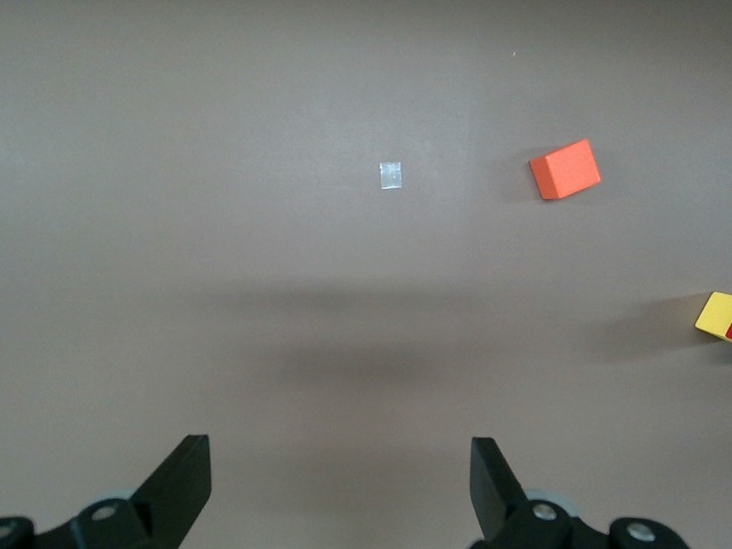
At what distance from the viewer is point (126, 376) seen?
545mm

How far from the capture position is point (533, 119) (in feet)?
1.634

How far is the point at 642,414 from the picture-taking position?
56.2 cm

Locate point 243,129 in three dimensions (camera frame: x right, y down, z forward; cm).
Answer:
(-14.2, -16.8, 49.6)

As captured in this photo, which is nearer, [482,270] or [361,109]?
[361,109]

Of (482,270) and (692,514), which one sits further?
(692,514)

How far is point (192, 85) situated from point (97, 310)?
288 millimetres

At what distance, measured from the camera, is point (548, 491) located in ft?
1.892

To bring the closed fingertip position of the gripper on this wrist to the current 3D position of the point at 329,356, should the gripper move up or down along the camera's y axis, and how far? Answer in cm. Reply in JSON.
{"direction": "down", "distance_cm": 3.2}

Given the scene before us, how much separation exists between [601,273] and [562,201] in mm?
101

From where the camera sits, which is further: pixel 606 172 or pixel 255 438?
pixel 255 438

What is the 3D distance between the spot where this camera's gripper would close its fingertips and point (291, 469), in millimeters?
454

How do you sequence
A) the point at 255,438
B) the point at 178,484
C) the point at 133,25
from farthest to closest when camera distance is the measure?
the point at 255,438 → the point at 133,25 → the point at 178,484

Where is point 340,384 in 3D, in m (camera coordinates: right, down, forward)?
(-0.036, 0.131, 0.550)

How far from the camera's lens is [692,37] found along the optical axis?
1.591ft

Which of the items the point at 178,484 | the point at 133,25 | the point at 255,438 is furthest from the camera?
the point at 255,438

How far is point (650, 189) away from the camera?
0.513 metres

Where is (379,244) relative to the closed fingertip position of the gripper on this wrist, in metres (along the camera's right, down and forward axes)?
(0.022, -0.104, 0.356)

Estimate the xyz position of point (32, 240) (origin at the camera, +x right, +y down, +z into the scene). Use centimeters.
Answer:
(-39.5, -4.5, 51.4)

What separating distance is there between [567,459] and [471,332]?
0.711ft

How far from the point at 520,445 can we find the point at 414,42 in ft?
1.644

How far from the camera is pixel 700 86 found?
0.494 meters

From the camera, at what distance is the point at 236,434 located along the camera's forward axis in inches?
22.03

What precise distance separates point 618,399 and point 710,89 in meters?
0.378

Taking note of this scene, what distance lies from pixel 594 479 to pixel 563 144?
42.9cm

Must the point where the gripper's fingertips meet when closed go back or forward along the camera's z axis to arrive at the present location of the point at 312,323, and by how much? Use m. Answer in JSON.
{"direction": "forward", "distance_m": 0.372}

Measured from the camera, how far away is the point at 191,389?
0.549 m
